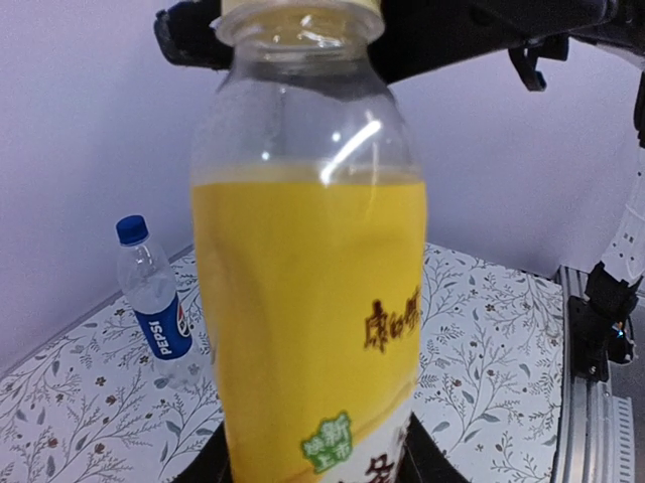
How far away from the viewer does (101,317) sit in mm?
494

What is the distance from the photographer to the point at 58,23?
332 mm

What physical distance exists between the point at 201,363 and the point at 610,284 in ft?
1.942

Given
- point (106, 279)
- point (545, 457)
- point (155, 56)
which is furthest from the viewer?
point (106, 279)

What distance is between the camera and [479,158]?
62.7cm

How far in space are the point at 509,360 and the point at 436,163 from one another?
41.8 centimetres

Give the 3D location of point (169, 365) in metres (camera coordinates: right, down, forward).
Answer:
(-0.181, 0.156, 0.371)

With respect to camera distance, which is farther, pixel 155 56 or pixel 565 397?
pixel 155 56

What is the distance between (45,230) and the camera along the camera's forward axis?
419 mm

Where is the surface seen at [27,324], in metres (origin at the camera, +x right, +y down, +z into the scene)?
(-0.476, 0.143, 0.409)

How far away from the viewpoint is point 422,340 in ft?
1.557

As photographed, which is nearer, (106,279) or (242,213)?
(242,213)

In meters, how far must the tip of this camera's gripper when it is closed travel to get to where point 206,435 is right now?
0.037

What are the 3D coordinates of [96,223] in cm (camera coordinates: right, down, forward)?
(-37.8, -2.3, 50.0)

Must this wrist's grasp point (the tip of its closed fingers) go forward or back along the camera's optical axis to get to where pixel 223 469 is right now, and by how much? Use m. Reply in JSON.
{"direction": "back", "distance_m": 0.028}

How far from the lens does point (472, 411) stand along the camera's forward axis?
36.6 centimetres

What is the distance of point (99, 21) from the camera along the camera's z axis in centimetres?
38.6

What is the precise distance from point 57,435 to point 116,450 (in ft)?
0.312

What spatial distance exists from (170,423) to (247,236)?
41.8cm

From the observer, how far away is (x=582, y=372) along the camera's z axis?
14.96 inches

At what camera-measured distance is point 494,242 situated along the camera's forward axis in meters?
0.692

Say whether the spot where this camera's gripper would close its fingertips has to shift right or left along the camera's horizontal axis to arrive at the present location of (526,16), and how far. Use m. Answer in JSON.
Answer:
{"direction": "right", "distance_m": 0.041}

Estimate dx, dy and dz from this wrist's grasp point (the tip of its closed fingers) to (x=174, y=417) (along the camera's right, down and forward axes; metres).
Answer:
(-0.177, 0.169, 0.264)

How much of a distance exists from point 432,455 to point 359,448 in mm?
35

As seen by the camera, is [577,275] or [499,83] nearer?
[499,83]

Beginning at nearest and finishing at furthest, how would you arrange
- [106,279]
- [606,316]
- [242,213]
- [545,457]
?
1. [242,213]
2. [545,457]
3. [606,316]
4. [106,279]

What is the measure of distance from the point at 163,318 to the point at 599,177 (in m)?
0.764
